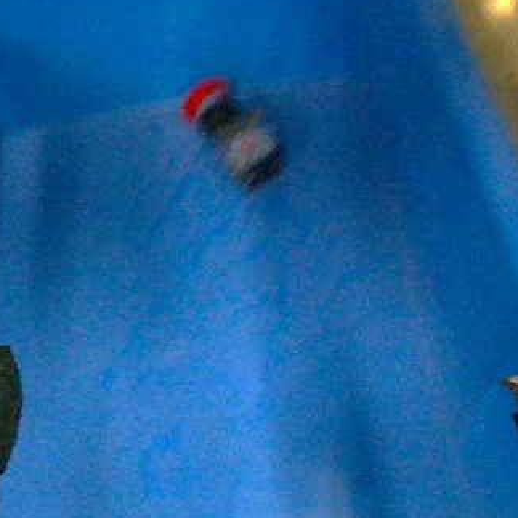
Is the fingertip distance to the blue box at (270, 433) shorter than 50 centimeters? yep
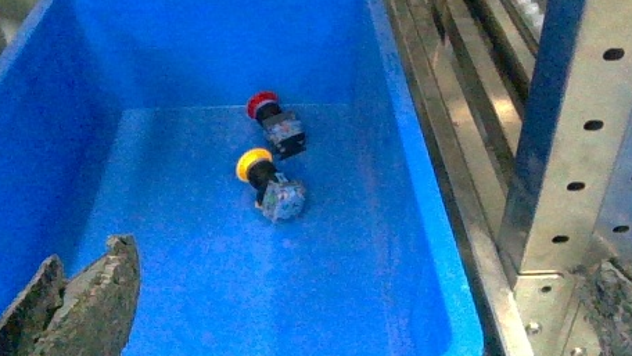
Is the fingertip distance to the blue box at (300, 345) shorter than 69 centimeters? yep
